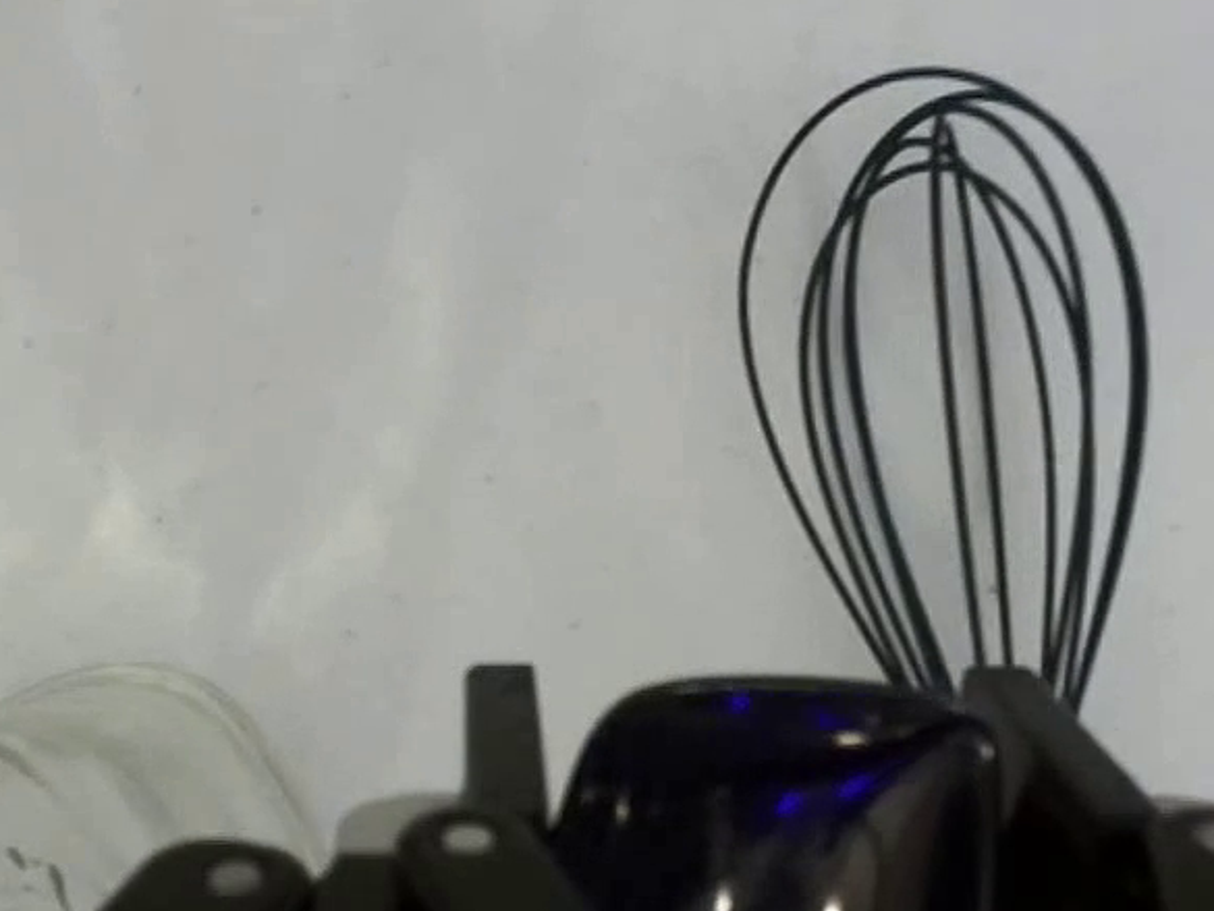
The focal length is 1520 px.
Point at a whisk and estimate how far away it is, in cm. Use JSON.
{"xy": [976, 148], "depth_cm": 30.9}
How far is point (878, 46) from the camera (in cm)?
31.0
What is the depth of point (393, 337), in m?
0.317
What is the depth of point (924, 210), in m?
0.310
